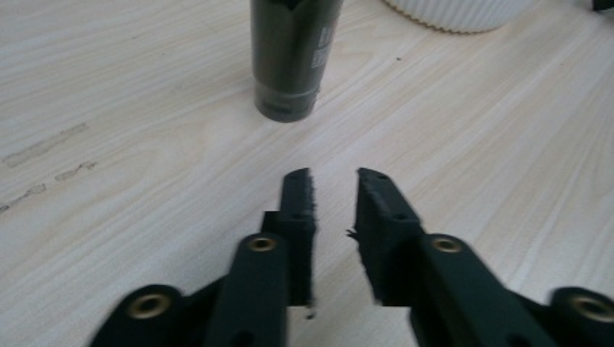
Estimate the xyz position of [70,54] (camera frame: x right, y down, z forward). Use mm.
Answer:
(-150, -76, 197)

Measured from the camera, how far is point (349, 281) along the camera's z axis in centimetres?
14.4

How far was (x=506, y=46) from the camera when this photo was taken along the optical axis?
25.9 cm

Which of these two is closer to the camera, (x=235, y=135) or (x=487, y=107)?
(x=235, y=135)

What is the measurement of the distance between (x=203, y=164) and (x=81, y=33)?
13.7 centimetres

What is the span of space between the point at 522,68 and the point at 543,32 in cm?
6.8

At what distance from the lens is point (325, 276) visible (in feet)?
0.473

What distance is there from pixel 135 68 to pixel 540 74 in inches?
11.66

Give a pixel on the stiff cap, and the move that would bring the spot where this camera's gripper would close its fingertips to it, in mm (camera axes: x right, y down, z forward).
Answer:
(284,101), offset (-22, -47, 59)

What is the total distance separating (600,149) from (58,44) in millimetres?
362

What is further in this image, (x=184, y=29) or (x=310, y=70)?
(x=184, y=29)

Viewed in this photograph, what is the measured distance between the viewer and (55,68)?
19.0 centimetres

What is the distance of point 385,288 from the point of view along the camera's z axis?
0.080 m

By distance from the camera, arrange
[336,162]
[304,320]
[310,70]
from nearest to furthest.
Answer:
[304,320], [310,70], [336,162]

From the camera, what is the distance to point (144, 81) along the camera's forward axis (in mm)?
192

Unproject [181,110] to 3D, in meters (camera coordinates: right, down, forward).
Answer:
(-0.073, -0.037, 0.183)

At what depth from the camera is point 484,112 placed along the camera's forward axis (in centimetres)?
21.4

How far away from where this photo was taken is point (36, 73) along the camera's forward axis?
186mm
